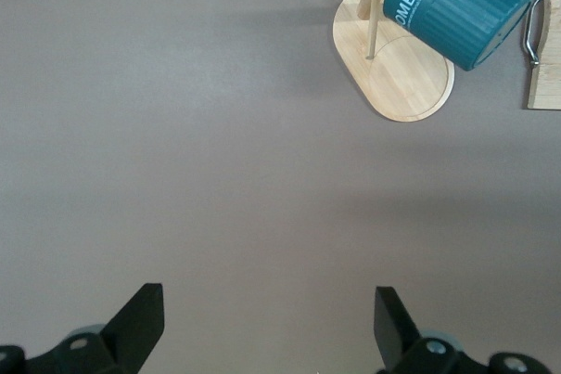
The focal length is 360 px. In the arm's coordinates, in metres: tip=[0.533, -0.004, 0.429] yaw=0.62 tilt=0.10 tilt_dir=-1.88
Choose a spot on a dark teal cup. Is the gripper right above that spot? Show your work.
Dark teal cup: at (456, 5)
Spot straight below the gripper: (306, 170)
Error right in the image: about 0.135 m
Error up in the image: about 0.173 m
Image right, in the arm's axes = (cos(yaw), sin(yaw)) = (cos(0.62), sin(0.62)) = (0.814, 0.581)
Image up, in the arm's axes = (-sin(yaw), cos(yaw)) = (-0.581, 0.814)
Move = error right * image right + error up * image up = 0.135 * (0.814, 0.581) + 0.173 * (-0.581, 0.814) = (0.009, 0.219) m
Target = tip + move = (0.533, -0.004) + (0.009, 0.219) = (0.542, 0.215) m
Length of the move = sqrt(0.009^2 + 0.219^2) = 0.219 m
Lined up (within 0.02 m)? 0.219 >= 0.02, so no
